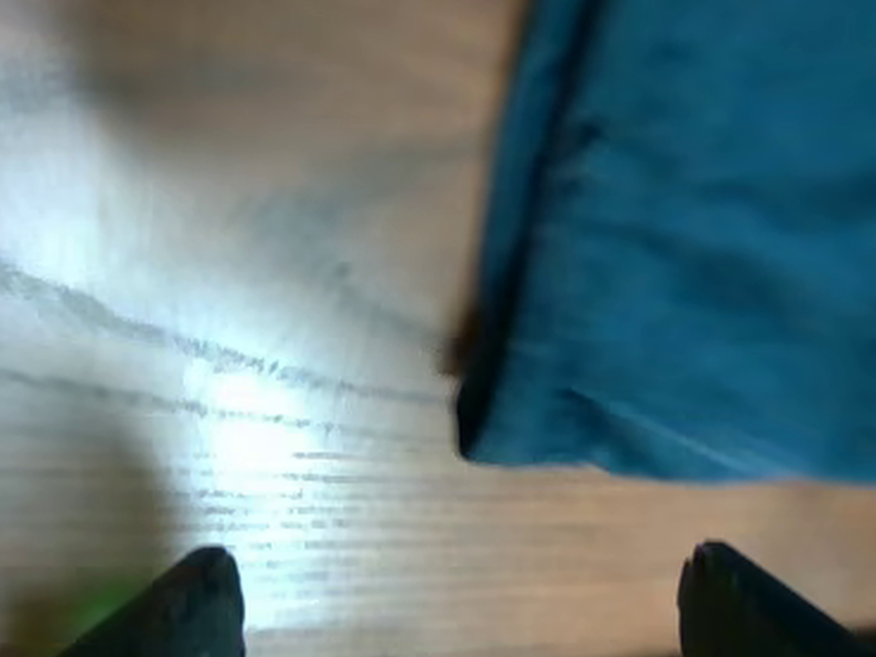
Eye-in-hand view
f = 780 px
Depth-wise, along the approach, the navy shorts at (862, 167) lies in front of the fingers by fifteen centimetres.
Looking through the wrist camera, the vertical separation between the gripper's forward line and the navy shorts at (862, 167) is one centimetre up.
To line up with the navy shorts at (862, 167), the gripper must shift right.
